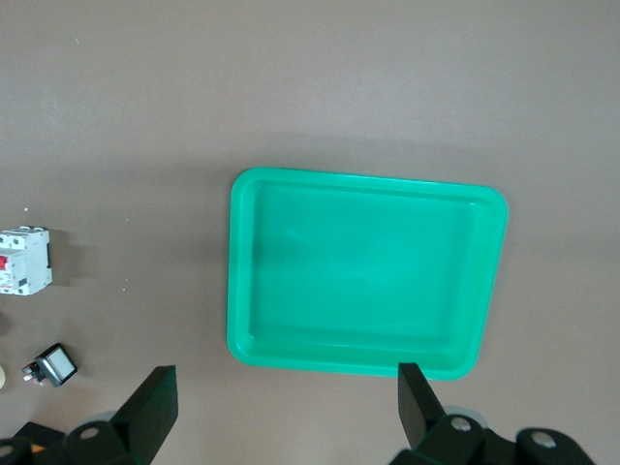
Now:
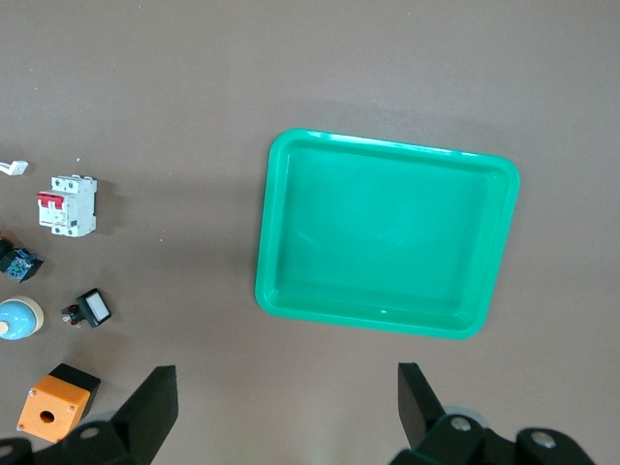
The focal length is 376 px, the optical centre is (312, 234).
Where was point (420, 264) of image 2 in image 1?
[405, 302]
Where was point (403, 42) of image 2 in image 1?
[372, 64]
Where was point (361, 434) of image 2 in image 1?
out of view
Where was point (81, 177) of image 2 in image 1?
[31, 229]
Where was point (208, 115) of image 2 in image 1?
[163, 155]
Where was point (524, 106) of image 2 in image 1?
[509, 127]
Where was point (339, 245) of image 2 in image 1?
[316, 286]
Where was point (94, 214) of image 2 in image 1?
[49, 266]
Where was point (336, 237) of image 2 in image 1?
[312, 278]
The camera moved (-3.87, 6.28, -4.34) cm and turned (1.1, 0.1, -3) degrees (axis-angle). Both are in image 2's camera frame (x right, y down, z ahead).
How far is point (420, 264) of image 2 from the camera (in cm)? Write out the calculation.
Match in image 1: (405, 302)
Lens distortion: small
Without the rotation = (405, 302) rotated by (-1.1, -0.1, 3) degrees = (401, 314)
Parallax in y = 314 - 264 = 50 px
Pixels from centre = 314 - 234 = 80 px
Depth = (focal length * move down - pixels from centre * move ahead) / parallax = (376 * 6.28 - 80 * (-4.34)) / 50 = (2361.28 - (-347.2)) / 50 = 2708.48 / 50 = 54.2 cm
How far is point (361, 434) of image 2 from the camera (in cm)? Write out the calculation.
Match in image 1: out of view, so can't triangulate
Depth by eye: about 61.2 cm
